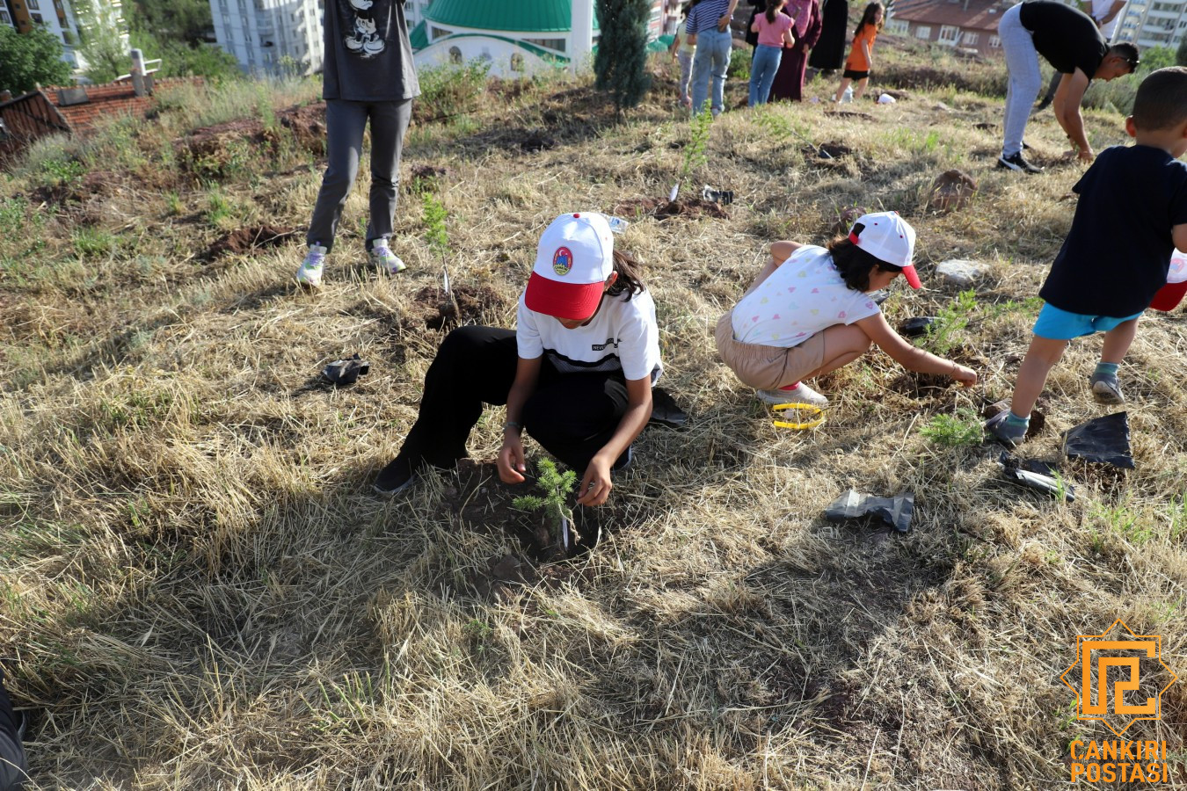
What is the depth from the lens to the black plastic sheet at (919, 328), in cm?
350.2
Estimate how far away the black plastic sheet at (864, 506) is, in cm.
248.0
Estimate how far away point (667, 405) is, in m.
2.98
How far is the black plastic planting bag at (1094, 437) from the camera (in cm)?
269.7
